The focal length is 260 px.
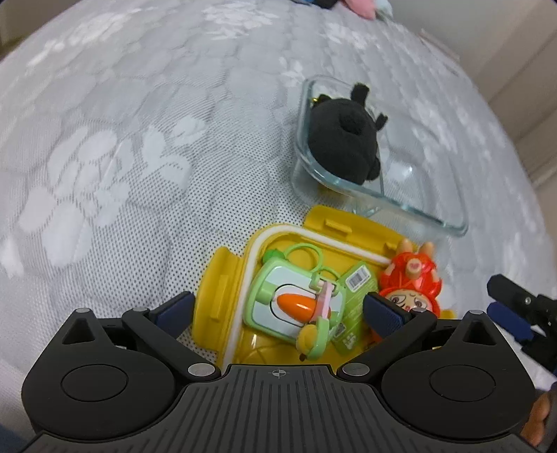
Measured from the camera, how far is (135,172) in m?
0.173

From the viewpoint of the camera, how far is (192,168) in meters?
0.190

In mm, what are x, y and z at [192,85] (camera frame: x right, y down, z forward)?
(-87, -143, 230)

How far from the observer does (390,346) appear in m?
0.070

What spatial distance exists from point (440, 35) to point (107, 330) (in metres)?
1.520

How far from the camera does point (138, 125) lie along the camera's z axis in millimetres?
191

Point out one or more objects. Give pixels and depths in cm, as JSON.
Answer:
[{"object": "green carrot toy", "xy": [296, 304], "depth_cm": 13.1}, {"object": "yellow tray", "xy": [222, 290], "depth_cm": 13.2}]

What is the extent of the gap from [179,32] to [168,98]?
162 millimetres

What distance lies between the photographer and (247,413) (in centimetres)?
4.5

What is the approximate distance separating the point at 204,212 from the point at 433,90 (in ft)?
1.971

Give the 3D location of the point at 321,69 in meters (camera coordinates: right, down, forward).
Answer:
(0.061, -0.224, 0.324)

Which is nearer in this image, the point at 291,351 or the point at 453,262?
the point at 291,351

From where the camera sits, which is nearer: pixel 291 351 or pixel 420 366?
pixel 420 366

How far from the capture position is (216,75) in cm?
24.7

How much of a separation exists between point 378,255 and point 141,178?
180 mm

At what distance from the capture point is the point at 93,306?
127 millimetres

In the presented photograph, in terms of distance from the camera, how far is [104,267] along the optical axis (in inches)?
5.49

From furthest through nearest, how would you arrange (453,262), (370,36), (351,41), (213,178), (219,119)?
(370,36) → (351,41) → (453,262) → (219,119) → (213,178)
